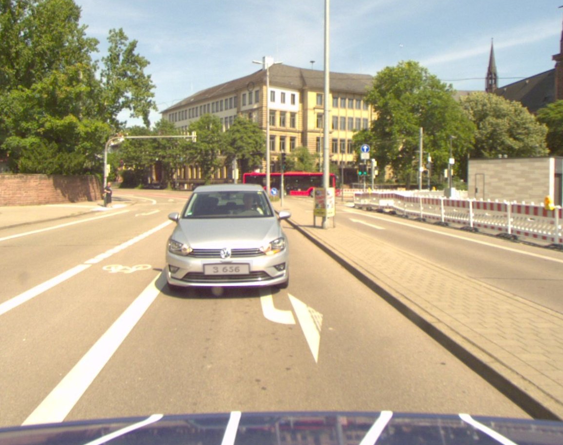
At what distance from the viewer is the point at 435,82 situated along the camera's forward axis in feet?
222

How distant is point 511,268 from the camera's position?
941cm

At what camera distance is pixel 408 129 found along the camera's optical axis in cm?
6602

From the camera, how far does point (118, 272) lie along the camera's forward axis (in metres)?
8.59

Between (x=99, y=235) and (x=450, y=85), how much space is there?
2537 inches

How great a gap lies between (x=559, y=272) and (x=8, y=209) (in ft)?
91.5

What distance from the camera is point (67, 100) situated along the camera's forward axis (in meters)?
33.0

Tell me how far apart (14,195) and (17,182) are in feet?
2.99

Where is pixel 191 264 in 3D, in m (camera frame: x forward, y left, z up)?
(5.85, 1.22, -0.54)

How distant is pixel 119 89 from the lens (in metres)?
35.5

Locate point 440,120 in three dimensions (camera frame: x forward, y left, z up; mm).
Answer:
(71289, -24231, 16044)

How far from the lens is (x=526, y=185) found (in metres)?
21.9

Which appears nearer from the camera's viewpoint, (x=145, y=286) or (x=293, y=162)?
(x=145, y=286)

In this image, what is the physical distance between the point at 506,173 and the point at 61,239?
20.0m

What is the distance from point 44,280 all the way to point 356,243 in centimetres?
718

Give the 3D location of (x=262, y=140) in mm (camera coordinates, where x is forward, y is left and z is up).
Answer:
(70476, 3412, 13209)

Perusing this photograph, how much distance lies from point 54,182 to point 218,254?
32.1 meters

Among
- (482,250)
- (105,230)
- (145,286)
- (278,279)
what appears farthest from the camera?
(105,230)

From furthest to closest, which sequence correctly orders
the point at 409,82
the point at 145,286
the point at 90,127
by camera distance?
the point at 409,82 > the point at 90,127 > the point at 145,286

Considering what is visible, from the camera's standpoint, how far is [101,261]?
32.4ft

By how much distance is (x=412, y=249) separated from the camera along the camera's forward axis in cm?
1151

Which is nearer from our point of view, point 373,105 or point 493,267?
point 493,267

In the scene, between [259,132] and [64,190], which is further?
[259,132]
